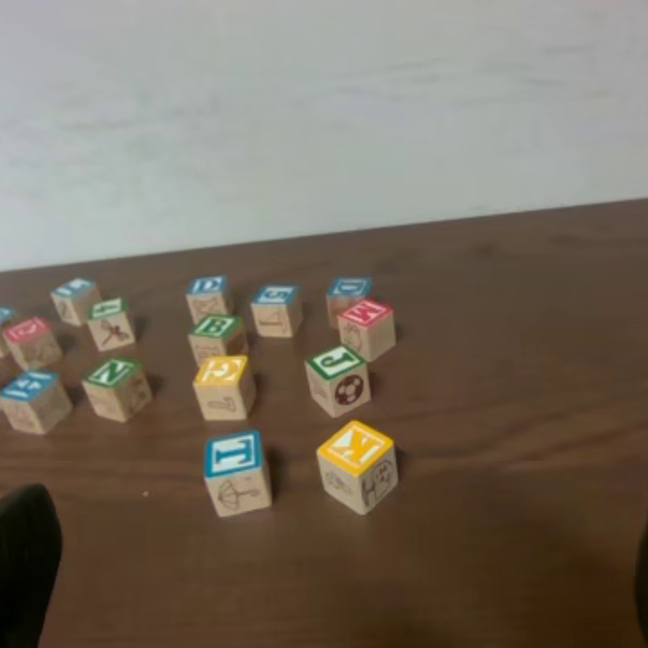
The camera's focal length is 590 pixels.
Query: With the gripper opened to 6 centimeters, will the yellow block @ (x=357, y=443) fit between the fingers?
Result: Yes.
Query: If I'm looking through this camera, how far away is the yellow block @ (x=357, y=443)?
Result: 30.4 centimeters.
